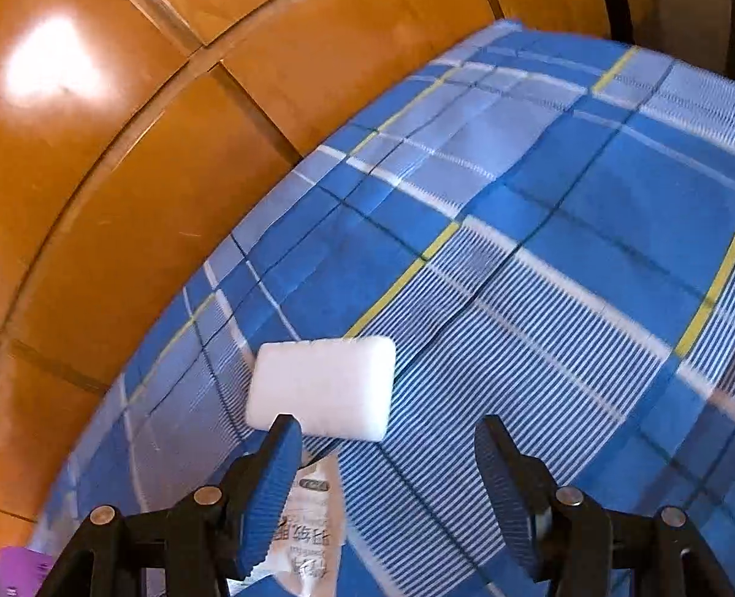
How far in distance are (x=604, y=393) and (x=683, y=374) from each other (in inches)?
1.64

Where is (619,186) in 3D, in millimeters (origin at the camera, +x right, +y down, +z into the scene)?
(154, -72, 188)

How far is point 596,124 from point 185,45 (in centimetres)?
36.8

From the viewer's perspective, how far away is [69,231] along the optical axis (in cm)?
29.8

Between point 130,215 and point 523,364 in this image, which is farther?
point 130,215

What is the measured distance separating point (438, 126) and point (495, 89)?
6.9 centimetres

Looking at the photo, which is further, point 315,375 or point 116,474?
point 116,474

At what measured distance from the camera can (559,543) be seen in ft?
0.19

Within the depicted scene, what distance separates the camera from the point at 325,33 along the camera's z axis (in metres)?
0.34

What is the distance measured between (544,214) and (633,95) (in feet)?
0.52

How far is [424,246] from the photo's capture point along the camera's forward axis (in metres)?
0.24

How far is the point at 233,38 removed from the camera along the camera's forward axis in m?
0.29

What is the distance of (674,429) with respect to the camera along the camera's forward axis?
4.54 inches

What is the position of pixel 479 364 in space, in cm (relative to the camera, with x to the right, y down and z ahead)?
(5.6, 3.3, 18.2)

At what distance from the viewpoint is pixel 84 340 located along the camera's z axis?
0.36m

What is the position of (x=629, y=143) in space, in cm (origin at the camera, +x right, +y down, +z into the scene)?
(17.8, -11.1, 19.8)

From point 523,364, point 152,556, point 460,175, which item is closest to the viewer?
point 152,556

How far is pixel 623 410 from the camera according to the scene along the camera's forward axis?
0.13m

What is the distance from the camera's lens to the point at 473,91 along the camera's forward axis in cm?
30.6

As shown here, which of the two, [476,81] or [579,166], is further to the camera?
[476,81]

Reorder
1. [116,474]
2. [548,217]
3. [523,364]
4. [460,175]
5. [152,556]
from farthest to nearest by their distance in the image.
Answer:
[116,474] > [460,175] > [548,217] > [523,364] > [152,556]

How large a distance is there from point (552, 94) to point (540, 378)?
0.24 metres

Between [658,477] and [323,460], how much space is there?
0.546ft
